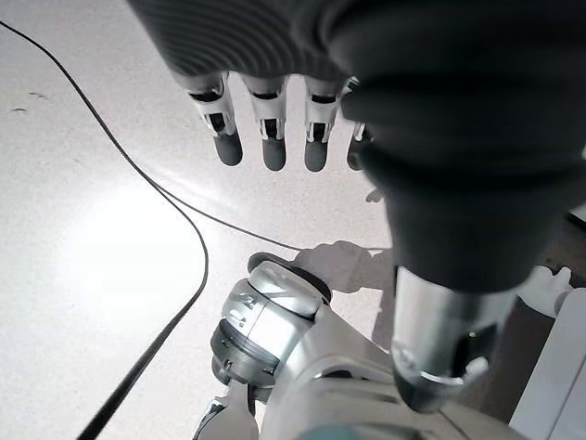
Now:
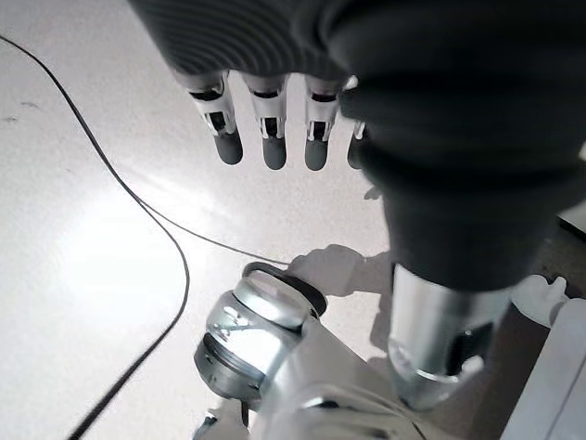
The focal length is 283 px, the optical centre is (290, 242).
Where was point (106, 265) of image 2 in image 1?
[114, 254]
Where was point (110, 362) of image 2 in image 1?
[118, 351]
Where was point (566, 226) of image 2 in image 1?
[572, 219]
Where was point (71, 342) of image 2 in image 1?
[79, 332]
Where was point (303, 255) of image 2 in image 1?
[309, 249]
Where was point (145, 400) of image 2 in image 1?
[152, 389]
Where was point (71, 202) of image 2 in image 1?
[80, 192]
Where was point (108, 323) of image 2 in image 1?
[116, 312]
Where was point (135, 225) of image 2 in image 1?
[143, 215]
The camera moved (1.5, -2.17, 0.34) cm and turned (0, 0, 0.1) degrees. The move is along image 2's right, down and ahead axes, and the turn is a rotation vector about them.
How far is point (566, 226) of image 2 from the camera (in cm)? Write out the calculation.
Same point in image 1: (572, 219)
Lens distortion: too large to triangulate
Estimated depth ≈ 73.3 cm
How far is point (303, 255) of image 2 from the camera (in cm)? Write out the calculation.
Same point in image 1: (309, 249)
Lens distortion: small
Corrected for the turn = (309, 249) rotated by (0, 0, -0.1) degrees = (309, 249)
Disparity in x = 309 - 303 = 6 px, too small to triangulate
Estimated depth ≈ 66.7 cm
